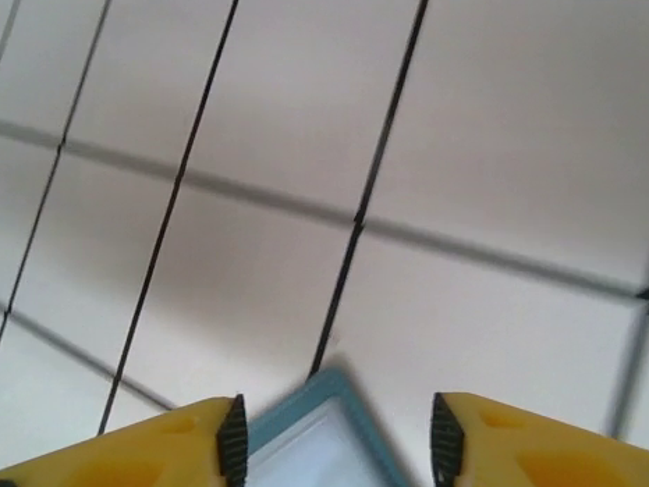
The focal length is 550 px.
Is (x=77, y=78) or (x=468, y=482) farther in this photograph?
(x=77, y=78)

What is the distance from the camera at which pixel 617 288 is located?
16.4 centimetres

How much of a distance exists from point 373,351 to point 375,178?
2.54 inches

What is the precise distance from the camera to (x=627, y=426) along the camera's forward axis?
0.158 m

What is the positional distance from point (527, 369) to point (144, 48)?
246 millimetres

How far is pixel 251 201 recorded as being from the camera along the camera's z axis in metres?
0.238

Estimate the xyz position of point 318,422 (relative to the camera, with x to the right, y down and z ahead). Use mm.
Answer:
(-2, 66, 206)

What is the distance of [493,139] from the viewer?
0.622 feet

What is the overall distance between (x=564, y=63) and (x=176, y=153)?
17.5 cm

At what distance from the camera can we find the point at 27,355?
298 mm

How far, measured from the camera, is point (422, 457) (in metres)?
0.186

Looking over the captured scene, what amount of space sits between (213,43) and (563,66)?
162mm

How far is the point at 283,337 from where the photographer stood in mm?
220

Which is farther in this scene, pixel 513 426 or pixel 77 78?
pixel 77 78

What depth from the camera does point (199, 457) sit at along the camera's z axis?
0.231ft

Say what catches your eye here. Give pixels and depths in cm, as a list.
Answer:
- card holder [340,451]: 20.1 cm

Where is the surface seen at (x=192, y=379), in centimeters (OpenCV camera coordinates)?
(-5.7, 5.8, 23.9)

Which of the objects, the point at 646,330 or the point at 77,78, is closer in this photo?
the point at 646,330
